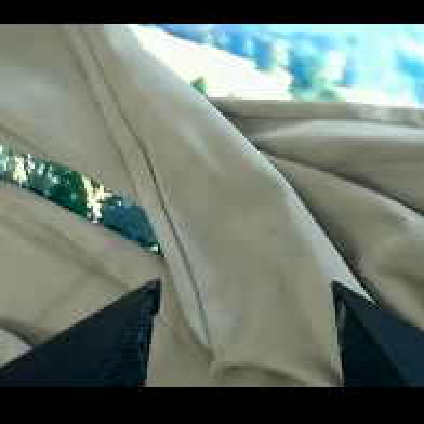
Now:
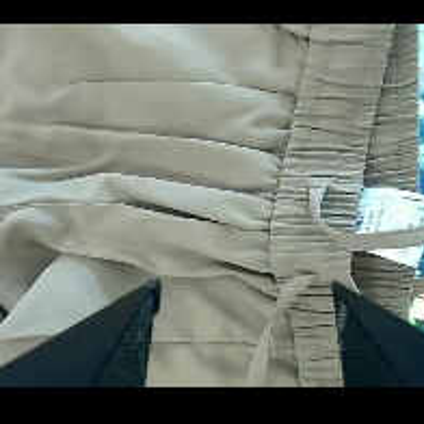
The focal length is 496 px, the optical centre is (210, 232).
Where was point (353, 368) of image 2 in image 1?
on the gripper
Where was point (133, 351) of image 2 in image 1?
on the gripper
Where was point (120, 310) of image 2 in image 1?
on the gripper
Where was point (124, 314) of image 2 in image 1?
on the gripper
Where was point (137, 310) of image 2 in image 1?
on the gripper
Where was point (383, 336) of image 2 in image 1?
on the gripper
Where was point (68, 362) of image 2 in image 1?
on the gripper
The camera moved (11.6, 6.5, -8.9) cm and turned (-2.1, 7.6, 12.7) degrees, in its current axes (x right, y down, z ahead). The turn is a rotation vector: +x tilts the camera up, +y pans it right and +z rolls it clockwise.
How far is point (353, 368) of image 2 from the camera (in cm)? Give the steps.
Match in image 1: it moves with the camera, so can't triangulate
Depth ≈ 15.1 cm
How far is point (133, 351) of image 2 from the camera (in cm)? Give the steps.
Match in image 1: it moves with the camera, so can't triangulate
Depth ≈ 14.3 cm
